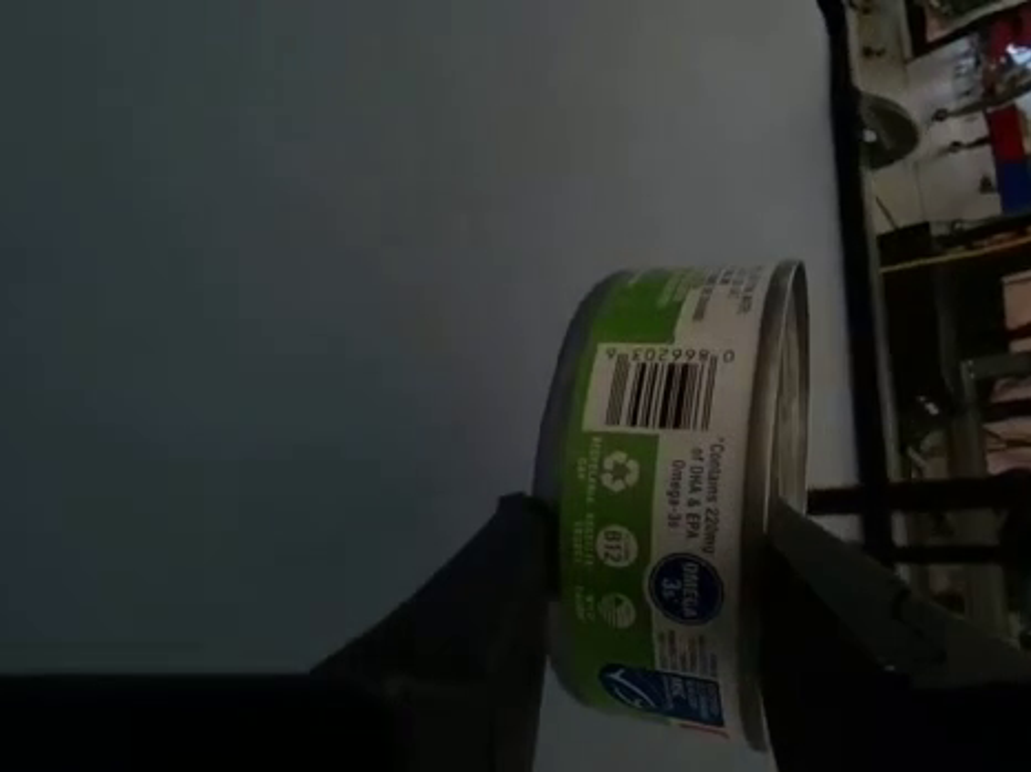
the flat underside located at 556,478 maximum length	7cm
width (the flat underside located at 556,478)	3cm
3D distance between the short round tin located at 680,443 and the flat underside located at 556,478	2cm
